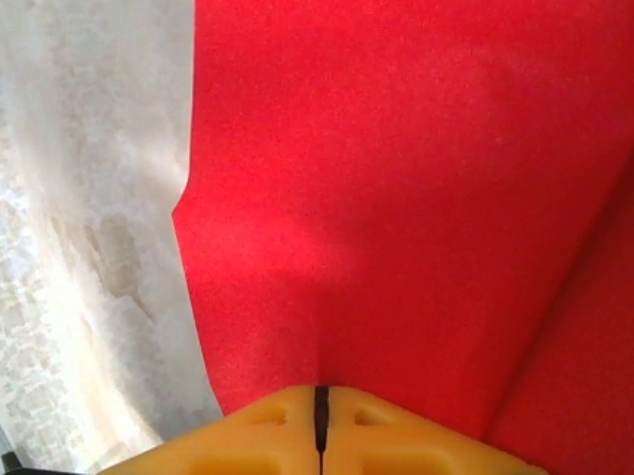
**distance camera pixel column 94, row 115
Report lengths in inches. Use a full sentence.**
Measured from the camera, pixel column 94, row 115 is 5.7 inches away.

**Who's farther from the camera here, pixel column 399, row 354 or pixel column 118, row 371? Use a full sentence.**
Between pixel column 399, row 354 and pixel column 118, row 371, the object deeper in the scene is pixel column 118, row 371.

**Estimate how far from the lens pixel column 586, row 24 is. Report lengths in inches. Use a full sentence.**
The distance between the lens and pixel column 586, row 24 is 2.4 inches.

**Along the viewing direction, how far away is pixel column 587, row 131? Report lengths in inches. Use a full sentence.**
In this image, the depth of pixel column 587, row 131 is roughly 2.5 inches.

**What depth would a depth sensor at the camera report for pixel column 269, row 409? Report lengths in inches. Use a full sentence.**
Pixel column 269, row 409 has a depth from the camera of 3.3 inches.

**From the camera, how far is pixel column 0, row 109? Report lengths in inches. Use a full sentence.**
The depth at pixel column 0, row 109 is 8.6 inches.

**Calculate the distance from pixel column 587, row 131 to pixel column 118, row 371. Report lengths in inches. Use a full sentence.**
Pixel column 118, row 371 lies at a distance from pixel column 587, row 131 of about 6.7 inches.

